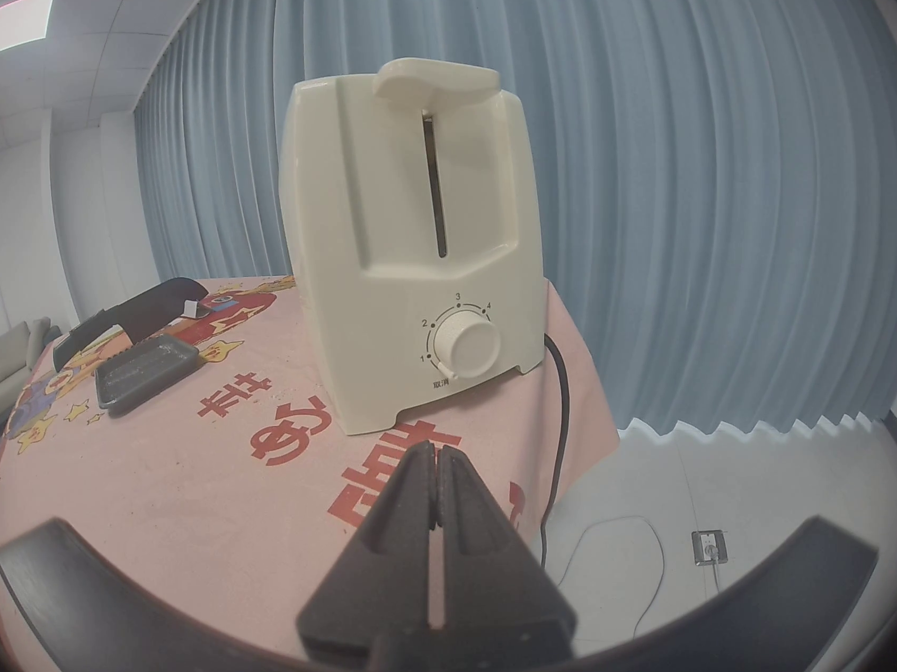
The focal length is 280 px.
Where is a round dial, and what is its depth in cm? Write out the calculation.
Position in the image: (457, 341)
Edges: (447, 375), (483, 314)
Apparent span = √((483 − 447)² + (375 − 314)²) = 71 px
Real span ≈ 3.1 cm
Distance = focal length × real span ÷ apparent span = 280 × 3.1 ÷ 71 = 12.2 cm
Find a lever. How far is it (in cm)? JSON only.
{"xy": [436, 81], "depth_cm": 9.4}
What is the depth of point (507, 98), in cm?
11.6
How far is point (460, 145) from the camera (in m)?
0.111
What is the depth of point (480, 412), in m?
0.133
